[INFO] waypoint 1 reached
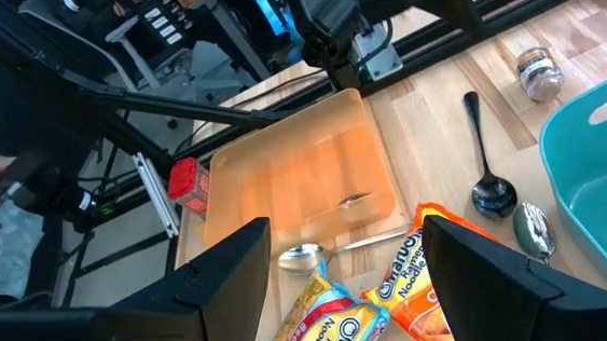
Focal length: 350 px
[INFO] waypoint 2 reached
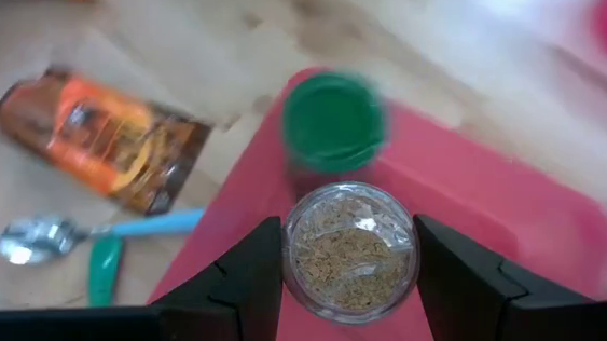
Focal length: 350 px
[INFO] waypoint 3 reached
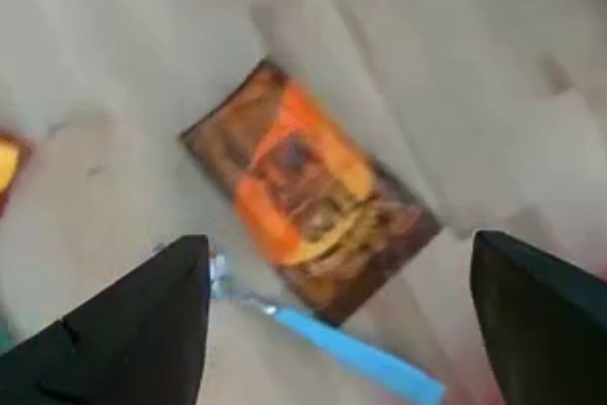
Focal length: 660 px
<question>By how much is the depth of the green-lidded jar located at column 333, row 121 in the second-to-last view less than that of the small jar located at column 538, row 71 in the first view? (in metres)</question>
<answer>0.26 m</answer>
